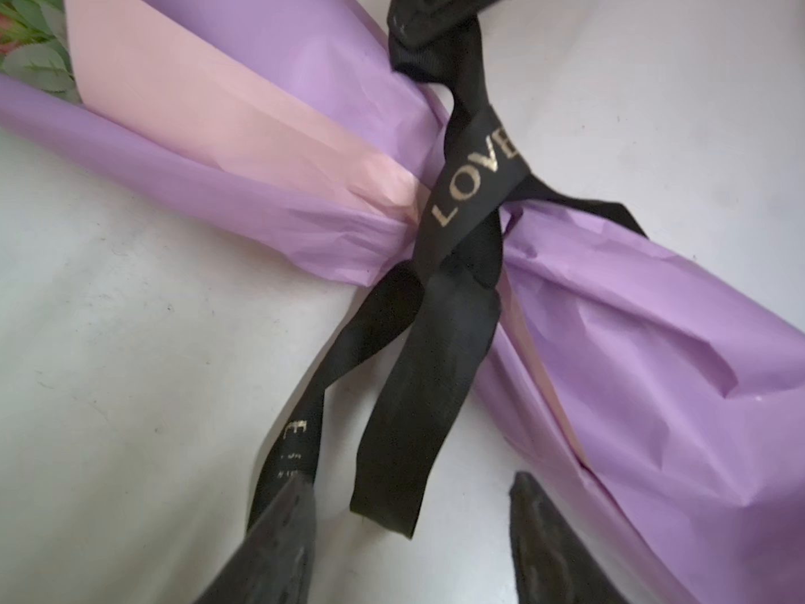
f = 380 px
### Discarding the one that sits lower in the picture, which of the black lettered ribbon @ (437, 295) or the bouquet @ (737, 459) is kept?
the black lettered ribbon

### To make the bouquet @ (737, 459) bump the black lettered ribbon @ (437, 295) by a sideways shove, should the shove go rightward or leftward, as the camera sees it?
leftward

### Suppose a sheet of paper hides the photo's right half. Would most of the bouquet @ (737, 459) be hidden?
yes

